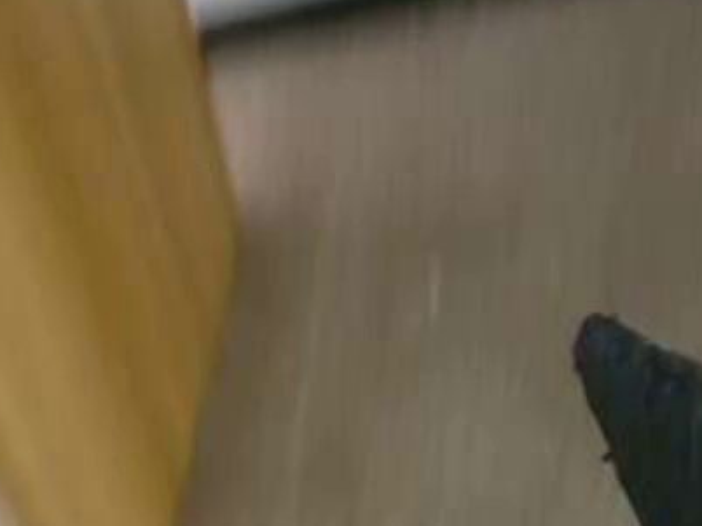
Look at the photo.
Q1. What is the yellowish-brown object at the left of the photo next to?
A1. It is next to a blurry greyish-brown surface.

Q2. What depth would a depth sensor at the camera report for the spot @ (30, 165), in millimetres?
A2. 402

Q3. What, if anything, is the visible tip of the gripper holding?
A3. The visible tip isn't holding anything.

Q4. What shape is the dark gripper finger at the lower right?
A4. Tapered with a rounded tip

